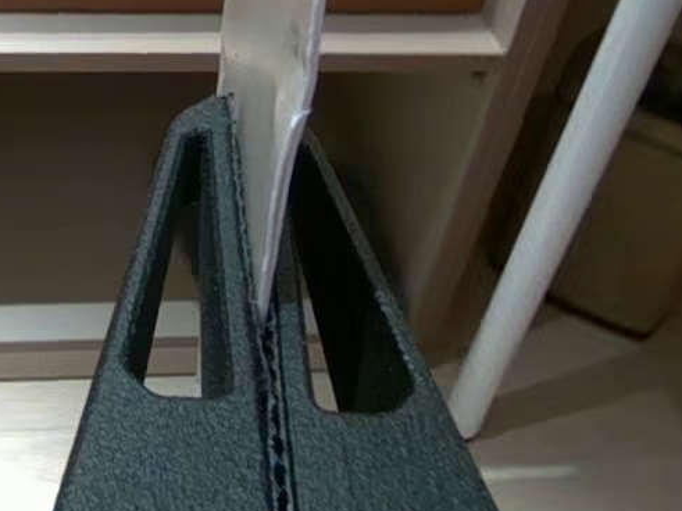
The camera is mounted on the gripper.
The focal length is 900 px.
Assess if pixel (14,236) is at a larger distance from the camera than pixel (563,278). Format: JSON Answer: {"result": false}
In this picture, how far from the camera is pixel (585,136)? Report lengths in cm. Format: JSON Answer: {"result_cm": 72.5}
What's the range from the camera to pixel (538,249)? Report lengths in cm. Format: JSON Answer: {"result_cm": 80.6}
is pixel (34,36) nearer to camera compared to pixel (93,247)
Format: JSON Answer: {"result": true}
